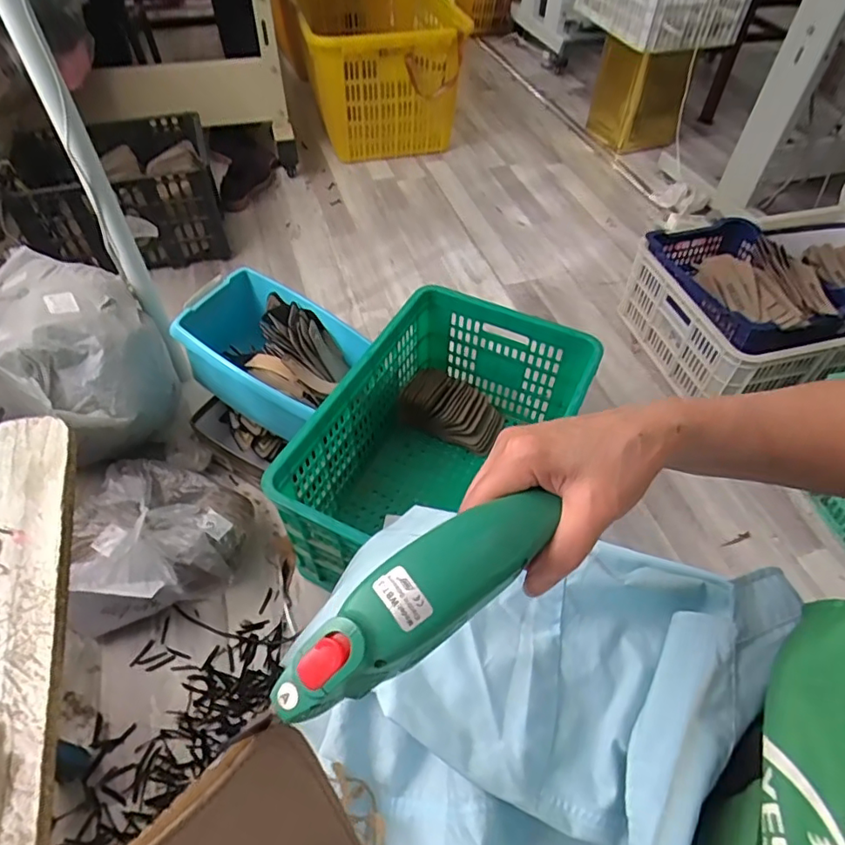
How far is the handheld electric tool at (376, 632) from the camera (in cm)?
25.2
